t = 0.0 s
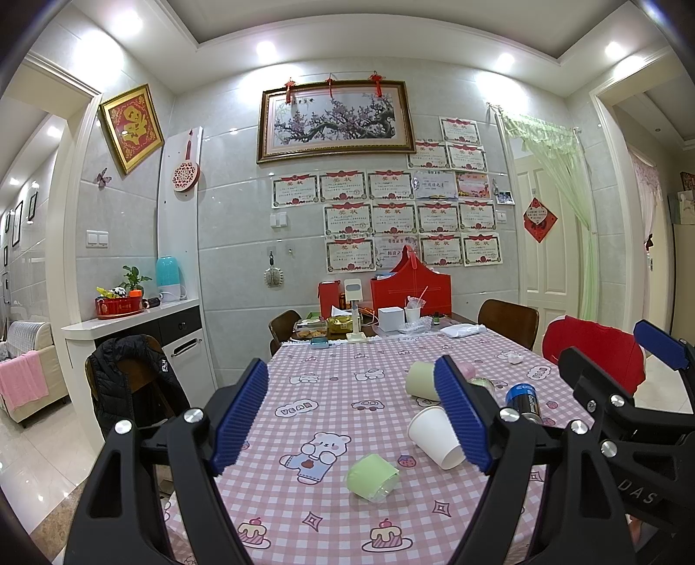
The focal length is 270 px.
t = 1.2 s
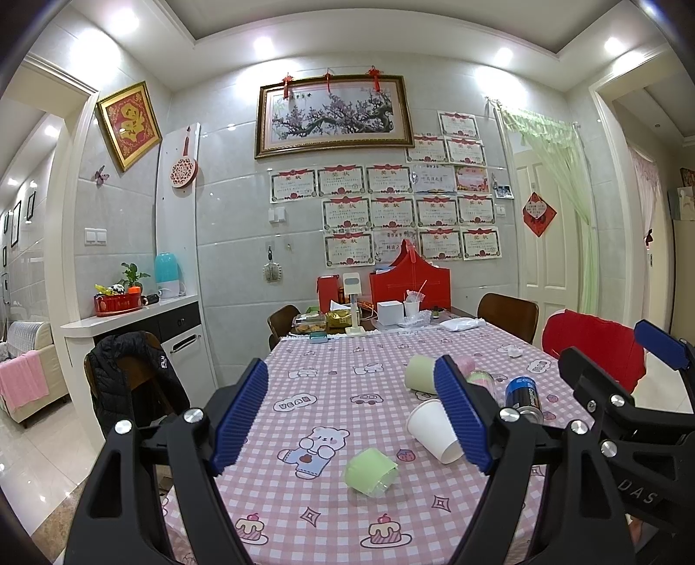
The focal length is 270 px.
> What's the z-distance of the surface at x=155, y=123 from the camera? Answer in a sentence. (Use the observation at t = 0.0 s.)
The z-distance from the camera to the surface at x=155, y=123 is 1.22 m.
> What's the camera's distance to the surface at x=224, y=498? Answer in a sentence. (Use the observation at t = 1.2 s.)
The surface at x=224, y=498 lies at roughly 0.24 m from the camera.
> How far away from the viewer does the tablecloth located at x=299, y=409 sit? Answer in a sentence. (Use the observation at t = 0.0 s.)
The distance from the camera to the tablecloth located at x=299, y=409 comes out to 0.52 m.
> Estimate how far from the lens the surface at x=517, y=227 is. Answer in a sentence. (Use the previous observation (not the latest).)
The surface at x=517, y=227 has a depth from the camera of 1.48 m.
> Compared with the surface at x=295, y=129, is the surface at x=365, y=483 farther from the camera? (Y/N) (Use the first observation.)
N
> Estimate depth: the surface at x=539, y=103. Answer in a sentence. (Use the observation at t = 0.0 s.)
The distance from the camera to the surface at x=539, y=103 comes out to 1.39 m.
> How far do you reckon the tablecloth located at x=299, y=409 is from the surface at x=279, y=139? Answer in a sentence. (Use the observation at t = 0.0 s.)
The tablecloth located at x=299, y=409 and the surface at x=279, y=139 sit about 1.52 m from each other.
